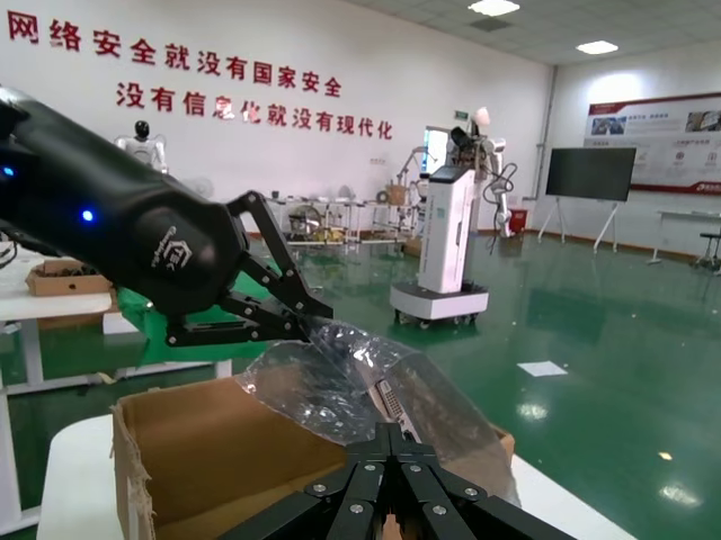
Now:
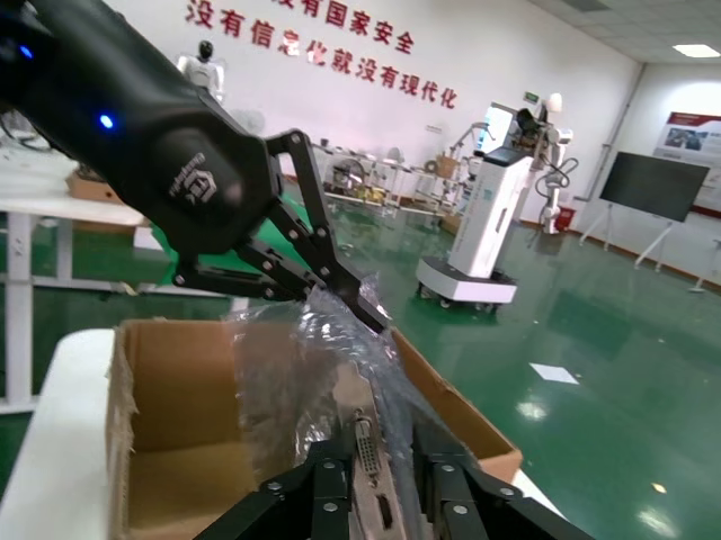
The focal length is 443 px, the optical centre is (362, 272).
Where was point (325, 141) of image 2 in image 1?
[275, 193]
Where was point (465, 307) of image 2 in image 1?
[445, 324]
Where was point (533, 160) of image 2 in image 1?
[475, 172]
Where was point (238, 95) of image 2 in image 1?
[182, 165]
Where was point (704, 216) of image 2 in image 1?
[643, 192]
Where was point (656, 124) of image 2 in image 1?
[579, 118]
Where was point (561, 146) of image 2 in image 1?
[498, 154]
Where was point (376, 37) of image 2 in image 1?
[305, 87]
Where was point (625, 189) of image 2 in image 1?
[567, 182]
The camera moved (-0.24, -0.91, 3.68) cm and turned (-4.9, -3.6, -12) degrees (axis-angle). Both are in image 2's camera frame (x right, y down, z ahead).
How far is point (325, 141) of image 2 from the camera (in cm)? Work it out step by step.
In image 1: (275, 193)
Lens distortion: small
Without the rotation = (275, 193) rotated by (4.9, 3.6, 12) degrees = (324, 141)
Shift in x = 324 − 325 = -1 px, too small to triangulate
Estimated depth ≈ 572.8 cm
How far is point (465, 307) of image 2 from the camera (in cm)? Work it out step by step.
In image 1: (445, 324)
Lens distortion: small
Without the rotation = (445, 324) rotated by (4.9, 3.6, 12) degrees = (464, 306)
Shift in x = 464 − 465 = -1 px, too small to triangulate
Estimated depth ≈ 341.0 cm
